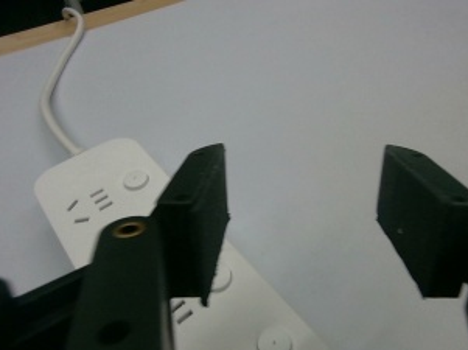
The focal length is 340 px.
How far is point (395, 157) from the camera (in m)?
0.099
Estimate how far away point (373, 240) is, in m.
0.213
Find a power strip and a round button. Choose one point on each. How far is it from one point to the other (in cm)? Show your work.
Power strip: at (244, 335), depth: about 14.9 cm
Round button: at (274, 343), depth: about 14.6 cm
Difference in the image plane: about 1.3 cm
Depth difference = 14.9 - 14.6 = 0.3 cm
Total distance = sqrt(difference in the image plane^2 + depth difference^2) = sqrt(1.3^2 + 0.3^2) = 1.3 cm
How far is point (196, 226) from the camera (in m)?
0.079
